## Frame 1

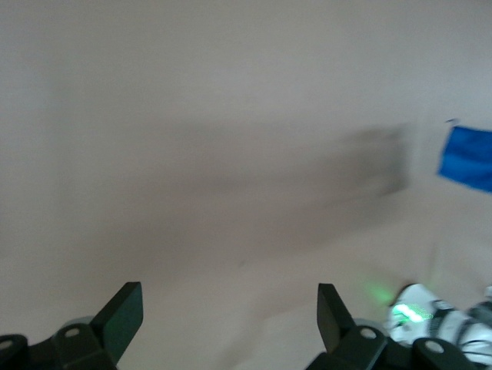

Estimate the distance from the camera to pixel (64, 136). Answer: 46.8 cm.
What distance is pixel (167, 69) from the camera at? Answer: 51.6 cm.
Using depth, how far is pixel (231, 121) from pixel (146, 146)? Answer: 17.1 cm.
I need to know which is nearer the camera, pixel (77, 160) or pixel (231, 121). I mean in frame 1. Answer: Pixel (77, 160).
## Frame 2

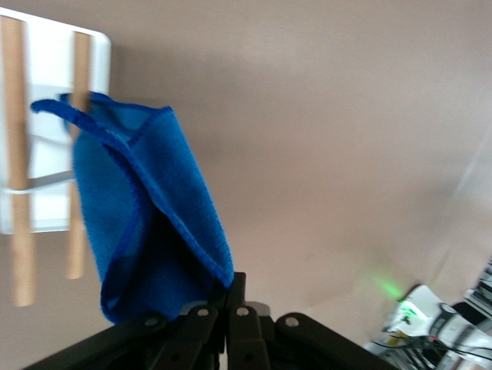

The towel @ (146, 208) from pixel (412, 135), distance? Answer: 70.8 cm.
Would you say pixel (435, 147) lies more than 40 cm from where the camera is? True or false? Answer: True.
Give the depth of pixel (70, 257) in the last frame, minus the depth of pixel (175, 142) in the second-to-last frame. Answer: -24.4 cm.
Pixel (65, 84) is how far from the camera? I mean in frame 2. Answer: 31.9 cm.
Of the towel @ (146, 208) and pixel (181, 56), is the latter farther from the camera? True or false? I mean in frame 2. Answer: True.
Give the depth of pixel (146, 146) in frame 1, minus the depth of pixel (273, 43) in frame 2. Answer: 10.4 cm.
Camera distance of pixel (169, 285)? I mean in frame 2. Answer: 14.6 cm.
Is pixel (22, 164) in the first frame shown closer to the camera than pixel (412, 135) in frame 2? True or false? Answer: True.
